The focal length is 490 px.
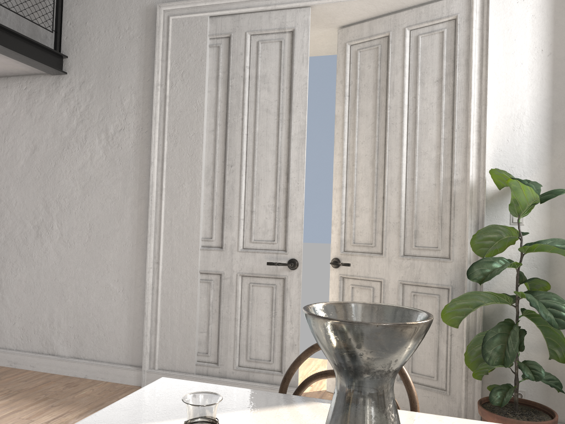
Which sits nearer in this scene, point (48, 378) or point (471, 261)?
point (471, 261)

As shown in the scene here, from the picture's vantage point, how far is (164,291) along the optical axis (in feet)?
12.2

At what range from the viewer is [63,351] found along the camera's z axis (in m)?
3.96

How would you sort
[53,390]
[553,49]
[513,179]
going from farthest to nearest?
[53,390] → [553,49] → [513,179]

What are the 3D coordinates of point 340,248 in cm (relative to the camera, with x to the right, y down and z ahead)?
(44, 25, 371)

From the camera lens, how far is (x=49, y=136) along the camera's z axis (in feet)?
13.4

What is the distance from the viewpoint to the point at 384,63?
140 inches

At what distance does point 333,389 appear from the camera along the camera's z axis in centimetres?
370

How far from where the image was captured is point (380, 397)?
1.36ft

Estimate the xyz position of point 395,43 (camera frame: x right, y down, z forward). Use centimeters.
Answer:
(80, -123, 349)

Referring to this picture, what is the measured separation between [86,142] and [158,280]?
4.24 ft

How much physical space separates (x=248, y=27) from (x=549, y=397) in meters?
3.16

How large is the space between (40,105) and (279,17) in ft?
7.07

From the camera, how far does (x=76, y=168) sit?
3991 mm

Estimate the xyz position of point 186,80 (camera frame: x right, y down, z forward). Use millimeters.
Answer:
(-728, -1029, 3722)

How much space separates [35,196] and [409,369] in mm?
3262

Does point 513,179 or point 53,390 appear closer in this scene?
point 513,179

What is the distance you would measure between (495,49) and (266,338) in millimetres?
2453

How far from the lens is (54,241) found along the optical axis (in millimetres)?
4029

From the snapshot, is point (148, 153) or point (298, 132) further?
point (148, 153)

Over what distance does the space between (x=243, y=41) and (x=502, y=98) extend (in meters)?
1.84

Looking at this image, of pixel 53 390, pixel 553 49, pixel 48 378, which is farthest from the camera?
pixel 48 378

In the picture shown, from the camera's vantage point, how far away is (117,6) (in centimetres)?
393
